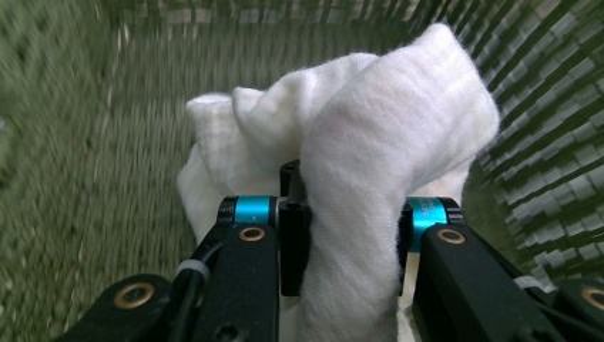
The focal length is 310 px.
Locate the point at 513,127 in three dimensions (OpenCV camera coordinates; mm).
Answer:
(127, -26, 184)

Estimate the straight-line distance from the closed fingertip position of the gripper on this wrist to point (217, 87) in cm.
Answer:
14.7

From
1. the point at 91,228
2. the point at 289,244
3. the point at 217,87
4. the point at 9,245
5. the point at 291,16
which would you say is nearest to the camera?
the point at 289,244

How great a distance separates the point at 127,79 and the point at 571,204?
28.3cm

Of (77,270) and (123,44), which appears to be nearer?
(77,270)

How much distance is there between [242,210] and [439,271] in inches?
1.99

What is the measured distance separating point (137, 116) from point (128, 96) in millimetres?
19

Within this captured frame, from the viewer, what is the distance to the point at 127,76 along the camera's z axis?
221 mm

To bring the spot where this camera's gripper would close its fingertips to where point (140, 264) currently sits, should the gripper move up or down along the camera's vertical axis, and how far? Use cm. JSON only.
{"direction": "down", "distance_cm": 4.3}

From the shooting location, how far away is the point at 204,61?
0.233m

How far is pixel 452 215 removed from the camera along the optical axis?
0.268 ft

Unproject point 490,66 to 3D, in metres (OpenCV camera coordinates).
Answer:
(0.121, -0.067, 0.197)

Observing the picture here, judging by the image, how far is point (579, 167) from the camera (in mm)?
151

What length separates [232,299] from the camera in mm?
53

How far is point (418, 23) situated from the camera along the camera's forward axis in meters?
0.265

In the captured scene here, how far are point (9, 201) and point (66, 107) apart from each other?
0.062m

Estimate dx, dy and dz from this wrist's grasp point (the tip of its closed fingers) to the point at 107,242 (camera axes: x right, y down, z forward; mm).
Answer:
(-116, 32, 54)

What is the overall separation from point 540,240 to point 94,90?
28.3 centimetres

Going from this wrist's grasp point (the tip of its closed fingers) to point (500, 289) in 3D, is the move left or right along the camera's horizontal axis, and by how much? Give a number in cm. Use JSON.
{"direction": "right", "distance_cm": 2.6}

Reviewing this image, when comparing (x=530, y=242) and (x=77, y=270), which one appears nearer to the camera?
(x=77, y=270)

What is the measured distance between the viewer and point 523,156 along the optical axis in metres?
0.180

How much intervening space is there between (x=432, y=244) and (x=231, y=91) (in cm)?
18.8

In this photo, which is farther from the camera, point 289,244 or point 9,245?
point 9,245

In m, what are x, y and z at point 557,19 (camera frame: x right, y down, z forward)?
(0.128, -0.076, 0.154)

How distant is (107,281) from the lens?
160mm

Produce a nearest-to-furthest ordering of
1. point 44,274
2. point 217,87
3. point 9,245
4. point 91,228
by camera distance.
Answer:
point 9,245
point 44,274
point 91,228
point 217,87

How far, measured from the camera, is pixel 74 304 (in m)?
0.153
